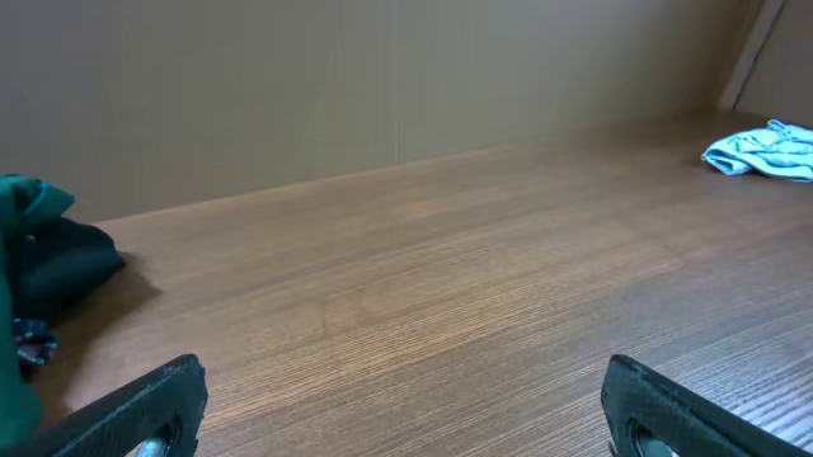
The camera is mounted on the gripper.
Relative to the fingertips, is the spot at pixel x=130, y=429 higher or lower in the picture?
lower
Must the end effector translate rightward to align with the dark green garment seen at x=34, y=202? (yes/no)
no
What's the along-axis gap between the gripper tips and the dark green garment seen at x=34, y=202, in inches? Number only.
9.9
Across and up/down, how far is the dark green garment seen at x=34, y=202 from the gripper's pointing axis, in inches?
12.5 left, 2.4 down
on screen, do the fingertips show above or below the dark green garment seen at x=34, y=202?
below
